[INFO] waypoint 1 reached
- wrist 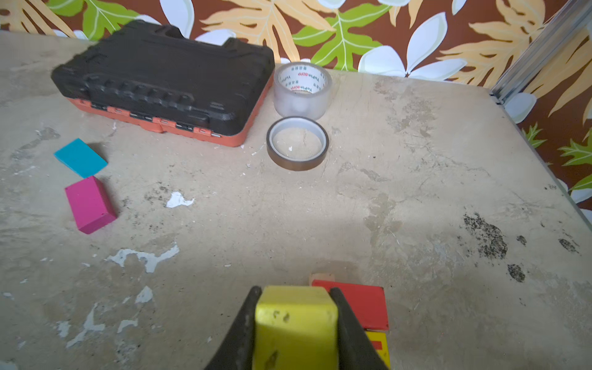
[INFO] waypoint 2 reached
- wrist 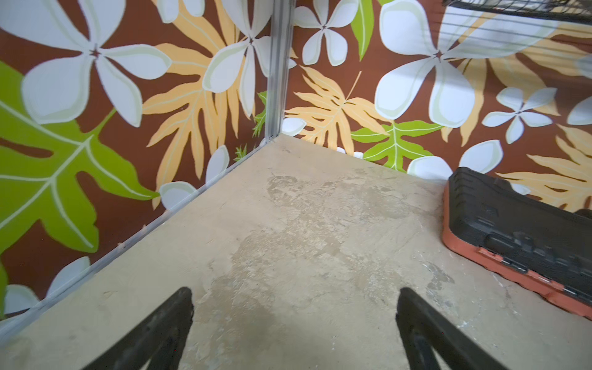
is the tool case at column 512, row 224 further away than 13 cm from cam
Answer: yes
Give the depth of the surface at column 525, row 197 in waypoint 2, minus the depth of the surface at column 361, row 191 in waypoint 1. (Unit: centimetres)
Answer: 5.6 cm
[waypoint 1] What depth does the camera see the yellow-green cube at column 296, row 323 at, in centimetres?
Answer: 7.1 cm
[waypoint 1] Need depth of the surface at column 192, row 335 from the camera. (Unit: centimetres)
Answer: 18.6 cm
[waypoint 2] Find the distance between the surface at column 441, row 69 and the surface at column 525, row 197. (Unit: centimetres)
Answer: 25.2 cm
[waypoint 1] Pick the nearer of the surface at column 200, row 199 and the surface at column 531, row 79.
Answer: the surface at column 200, row 199
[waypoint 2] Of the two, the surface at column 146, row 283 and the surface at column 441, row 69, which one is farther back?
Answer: the surface at column 441, row 69
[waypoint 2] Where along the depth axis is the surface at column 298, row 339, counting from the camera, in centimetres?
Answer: 19.3 cm
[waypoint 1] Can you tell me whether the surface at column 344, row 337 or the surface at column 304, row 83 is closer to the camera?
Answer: the surface at column 344, row 337
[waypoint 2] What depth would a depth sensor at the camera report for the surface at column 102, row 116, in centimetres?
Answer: 21.9 cm
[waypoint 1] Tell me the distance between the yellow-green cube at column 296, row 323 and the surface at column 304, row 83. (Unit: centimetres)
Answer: 37.5 cm
